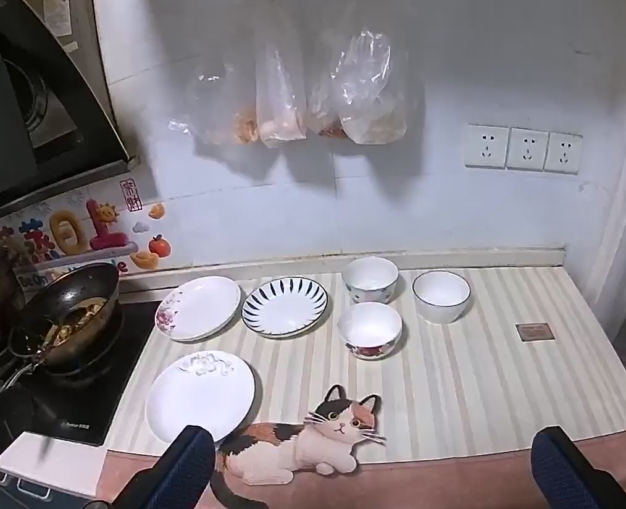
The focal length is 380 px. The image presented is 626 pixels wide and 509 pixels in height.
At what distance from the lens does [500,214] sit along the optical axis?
80.1 centimetres

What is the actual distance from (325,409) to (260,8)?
71.6 centimetres

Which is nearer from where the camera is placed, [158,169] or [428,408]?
[428,408]

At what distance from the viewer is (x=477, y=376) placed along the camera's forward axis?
60.7 cm

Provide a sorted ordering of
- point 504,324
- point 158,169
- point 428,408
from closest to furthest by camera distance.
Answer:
point 428,408 → point 504,324 → point 158,169

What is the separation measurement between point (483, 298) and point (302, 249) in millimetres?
434

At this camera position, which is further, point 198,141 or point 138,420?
point 198,141

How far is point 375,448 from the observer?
0.528 metres

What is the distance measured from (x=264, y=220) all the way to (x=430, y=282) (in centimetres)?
39.8

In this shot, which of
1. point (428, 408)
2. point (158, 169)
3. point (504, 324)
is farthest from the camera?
point (158, 169)

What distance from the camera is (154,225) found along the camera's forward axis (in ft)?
2.950

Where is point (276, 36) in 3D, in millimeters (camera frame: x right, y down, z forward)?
(-76, -384, 587)

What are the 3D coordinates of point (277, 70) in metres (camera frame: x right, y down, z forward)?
(-0.070, -0.318, 0.602)

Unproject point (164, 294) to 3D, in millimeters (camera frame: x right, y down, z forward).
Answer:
(-392, 92, 945)

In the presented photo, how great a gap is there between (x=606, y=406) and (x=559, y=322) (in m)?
0.228

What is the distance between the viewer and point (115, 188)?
0.844m

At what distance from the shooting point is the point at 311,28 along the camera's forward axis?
0.607 m

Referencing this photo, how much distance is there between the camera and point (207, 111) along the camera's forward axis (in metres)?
0.665

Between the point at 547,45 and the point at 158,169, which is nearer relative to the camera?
the point at 547,45

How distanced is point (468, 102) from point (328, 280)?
50.8 cm

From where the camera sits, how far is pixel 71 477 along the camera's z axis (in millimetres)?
523

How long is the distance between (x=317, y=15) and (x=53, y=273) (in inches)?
39.90

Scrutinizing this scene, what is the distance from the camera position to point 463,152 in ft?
2.416
